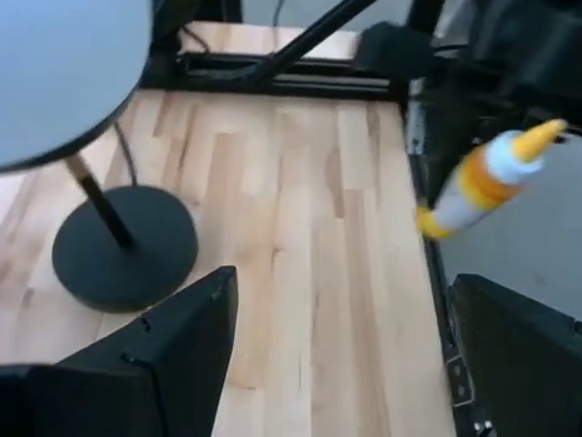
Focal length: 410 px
Q1. What is the distance between the camera and the bottle, in inches? Leave out the unit.
A1. 8.6

Q2. In the image from the wrist camera, what shift lines the gripper up on the bottle, in inches?
A2. right: 3.6, then up: 0.2

